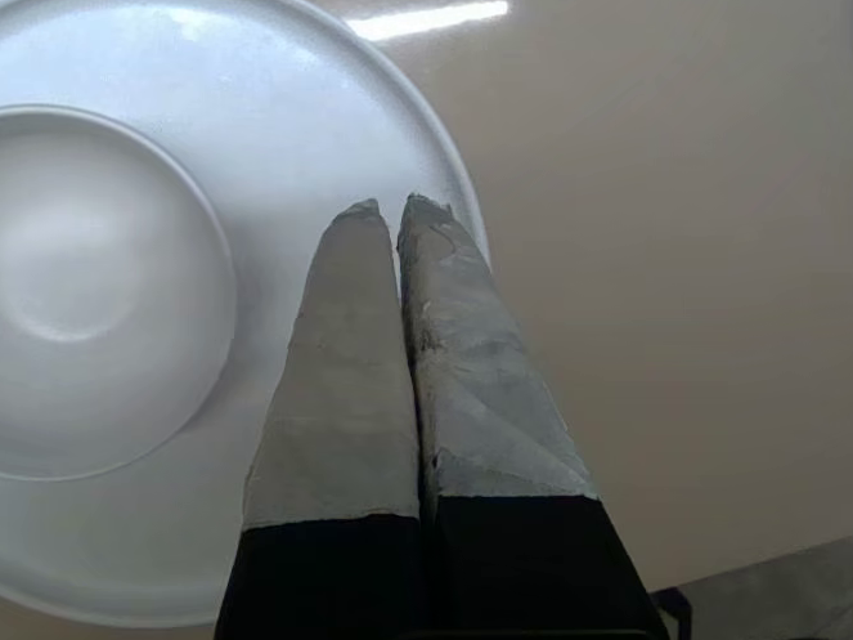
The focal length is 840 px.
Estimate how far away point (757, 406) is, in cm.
37.6
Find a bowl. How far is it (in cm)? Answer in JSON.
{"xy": [39, 292], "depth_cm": 31.3}
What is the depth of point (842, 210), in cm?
37.1
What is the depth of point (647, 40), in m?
0.346
